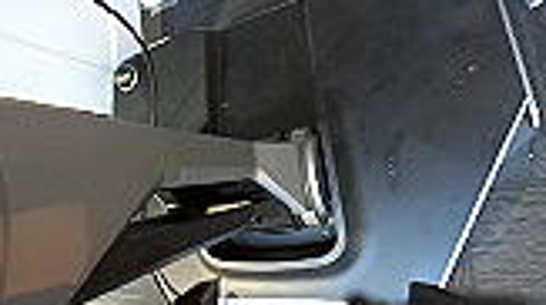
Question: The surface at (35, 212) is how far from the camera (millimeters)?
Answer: I'd say 91 millimeters.

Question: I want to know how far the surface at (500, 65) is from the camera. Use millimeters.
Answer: The camera is 347 millimeters from the surface at (500, 65).

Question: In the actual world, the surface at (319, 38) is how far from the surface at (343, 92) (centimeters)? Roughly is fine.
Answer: Estimated: 9 centimeters.

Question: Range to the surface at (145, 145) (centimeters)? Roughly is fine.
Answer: It's roughly 14 centimeters from the lens.

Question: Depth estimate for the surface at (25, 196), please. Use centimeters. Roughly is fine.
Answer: 9 centimeters.

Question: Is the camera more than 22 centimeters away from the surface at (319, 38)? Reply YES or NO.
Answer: YES.

